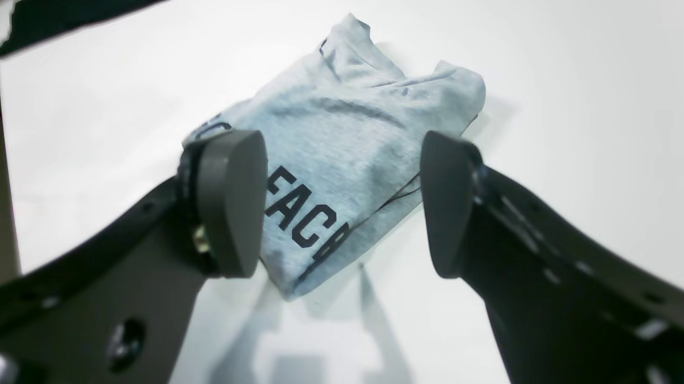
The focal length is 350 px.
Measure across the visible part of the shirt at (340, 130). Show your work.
True size ≈ 15.5 cm
Edge pixels: (291, 65), (404, 216)
Size in pixels = √((404 - 291)² + (216 - 65)²) = 189 px
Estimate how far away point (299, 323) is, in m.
0.24
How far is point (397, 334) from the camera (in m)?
0.23
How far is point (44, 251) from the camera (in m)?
0.30
